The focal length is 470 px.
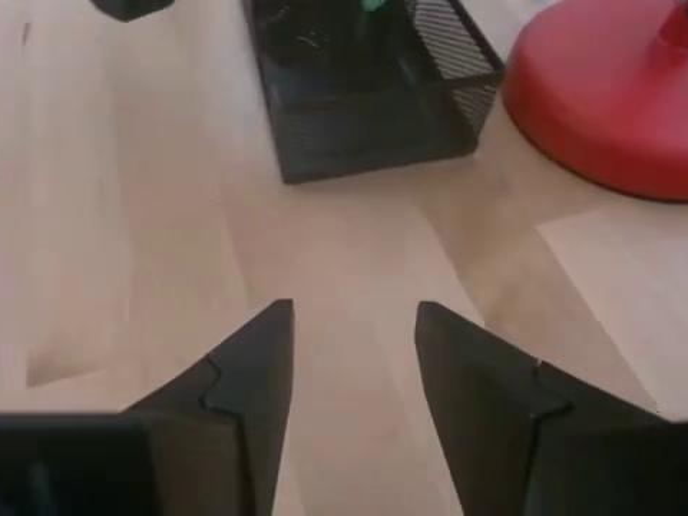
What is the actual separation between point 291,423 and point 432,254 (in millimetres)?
100

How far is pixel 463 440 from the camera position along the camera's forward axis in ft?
0.271

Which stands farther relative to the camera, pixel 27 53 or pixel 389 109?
pixel 27 53

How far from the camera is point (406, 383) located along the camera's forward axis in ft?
0.614

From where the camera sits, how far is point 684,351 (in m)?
0.201

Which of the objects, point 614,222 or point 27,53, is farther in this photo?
point 27,53

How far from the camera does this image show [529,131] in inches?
10.23

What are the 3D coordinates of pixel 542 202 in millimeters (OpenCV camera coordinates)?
(100, -28, 242)

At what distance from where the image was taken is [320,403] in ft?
0.592

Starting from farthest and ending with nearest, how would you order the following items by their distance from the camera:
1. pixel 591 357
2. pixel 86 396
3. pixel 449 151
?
pixel 449 151 → pixel 591 357 → pixel 86 396

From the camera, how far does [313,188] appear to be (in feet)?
0.790

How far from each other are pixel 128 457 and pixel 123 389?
16.5cm

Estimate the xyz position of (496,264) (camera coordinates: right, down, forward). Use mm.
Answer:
(70, 3, 220)

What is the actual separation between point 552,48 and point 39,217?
0.953 ft

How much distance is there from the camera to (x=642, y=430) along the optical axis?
0.046 metres

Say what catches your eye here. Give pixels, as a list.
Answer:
- low black mesh organizer [364, 88]

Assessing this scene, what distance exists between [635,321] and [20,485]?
230 mm

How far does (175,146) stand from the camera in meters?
0.254
